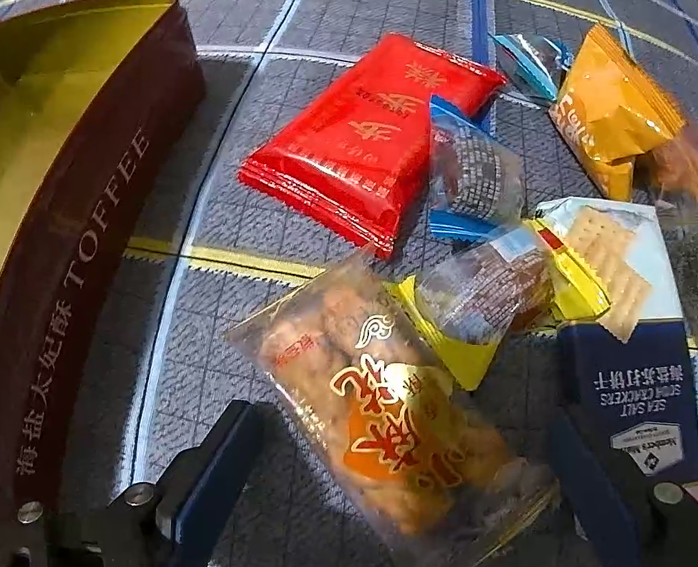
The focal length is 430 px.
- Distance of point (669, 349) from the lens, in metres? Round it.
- Roughly 0.11m.
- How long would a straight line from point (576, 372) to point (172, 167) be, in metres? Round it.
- It's about 0.16m.
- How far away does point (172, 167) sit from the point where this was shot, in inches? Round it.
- Close to 6in.
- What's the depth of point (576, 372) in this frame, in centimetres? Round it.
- Around 11cm.
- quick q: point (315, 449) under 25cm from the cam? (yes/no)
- yes
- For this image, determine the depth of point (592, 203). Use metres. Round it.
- 0.13m from the camera.
